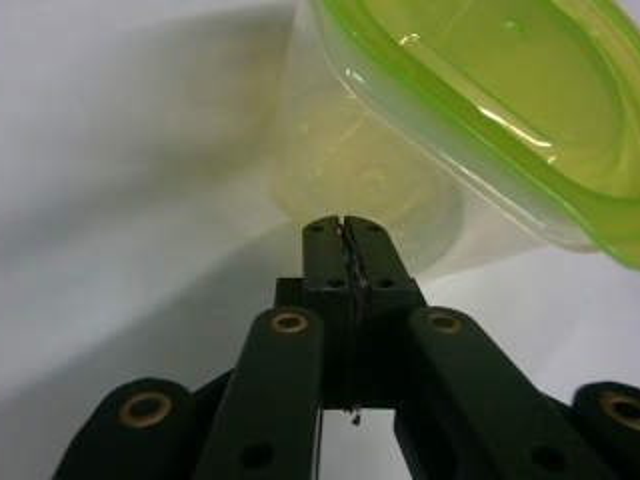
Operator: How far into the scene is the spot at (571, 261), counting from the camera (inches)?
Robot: 6.5 in
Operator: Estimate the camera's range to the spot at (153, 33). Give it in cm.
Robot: 13.0 cm
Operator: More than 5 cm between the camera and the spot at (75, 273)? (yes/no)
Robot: yes
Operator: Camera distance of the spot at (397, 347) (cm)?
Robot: 7.9 cm
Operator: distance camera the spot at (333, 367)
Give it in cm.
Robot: 7.9 cm
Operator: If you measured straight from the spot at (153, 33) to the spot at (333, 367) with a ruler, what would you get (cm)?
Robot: 11.4 cm
